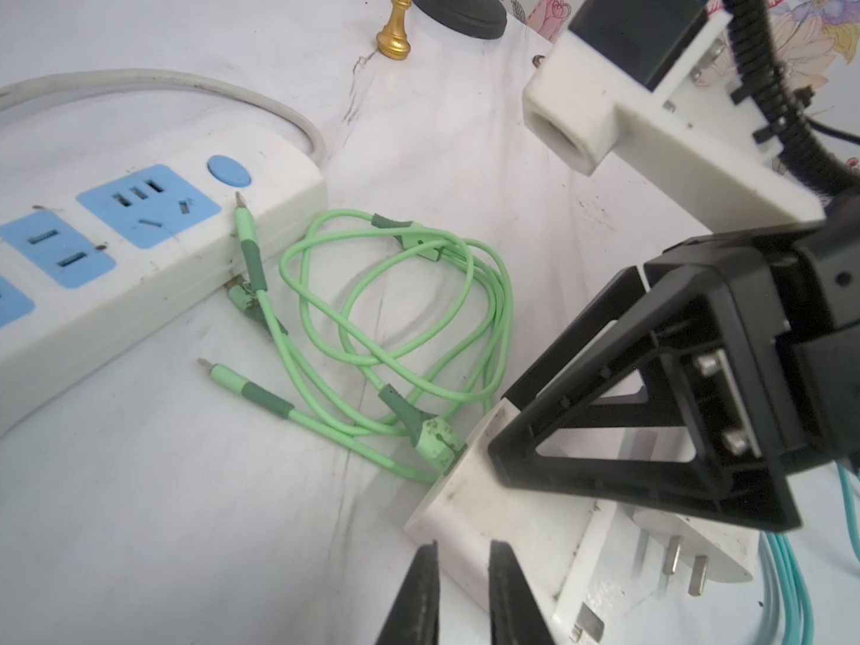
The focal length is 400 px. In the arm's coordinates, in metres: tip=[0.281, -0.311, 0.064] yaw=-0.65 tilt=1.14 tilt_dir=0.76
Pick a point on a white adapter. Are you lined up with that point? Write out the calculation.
White adapter: at (552, 527)
Where the gripper would land if lowered vertically: (417, 595)
Offset right in the picture ≈ 0.038 m
Offset up in the picture ≈ 0.016 m
Picture right, in the arm's axes = (cos(yaw), sin(yaw)) = (cos(-0.65), sin(-0.65)) = (0.796, -0.605)
Picture up, in the arm's axes = (-sin(yaw), cos(yaw)) = (0.605, 0.796)
Move = offset right * picture right + offset up * picture up = 0.038 * (0.796, -0.605) + 0.016 * (0.605, 0.796) = (0.040, -0.010) m
Goal = tip + move = (0.281, -0.311) + (0.040, -0.010) = (0.321, -0.321) m
Length of the move = sqrt(0.040^2 + (-0.010)^2) = 0.041 m
Lined up (within 0.02 m)? 0.041 >= 0.02, so no
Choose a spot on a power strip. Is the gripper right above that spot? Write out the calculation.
Power strip: at (39, 287)
Where the gripper would land if lowered vertically: (417, 595)
Offset right in the picture ≈ -0.132 m
Offset up in the picture ≈ 0.070 m
Picture right, in the arm's axes = (cos(yaw), sin(yaw)) = (cos(-0.65), sin(-0.65)) = (0.796, -0.605)
Picture up, in the arm's axes = (-sin(yaw), cos(yaw)) = (0.605, 0.796)
Move = offset right * picture right + offset up * picture up = -0.132 * (0.796, -0.605) + 0.070 * (0.605, 0.796) = (-0.063, 0.136) m
Goal = tip + move = (0.281, -0.311) + (-0.063, 0.136) = (0.218, -0.175) m
Length of the move = sqrt((-0.063)^2 + 0.136^2) = 0.150 m
Lined up (within 0.02 m)? 0.150 >= 0.02, so no
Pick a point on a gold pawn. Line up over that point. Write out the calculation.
Gold pawn: at (392, 37)
Where the gripper would land if lowered vertically: (417, 595)
Offset right in the picture ≈ -0.054 m
Offset up in the picture ≈ 0.367 m
Picture right, in the arm's axes = (cos(yaw), sin(yaw)) = (cos(-0.65), sin(-0.65)) = (0.796, -0.605)
Picture up, in the arm's axes = (-sin(yaw), cos(yaw)) = (0.605, 0.796)
Move = offset right * picture right + offset up * picture up = -0.054 * (0.796, -0.605) + 0.367 * (0.605, 0.796) = (0.179, 0.325) m
Goal = tip + move = (0.281, -0.311) + (0.179, 0.325) = (0.460, 0.014) m
Length of the move = sqrt(0.179^2 + 0.325^2) = 0.371 m
Lined up to begin with (within 0.02 m)? 0.371 >= 0.02, so no
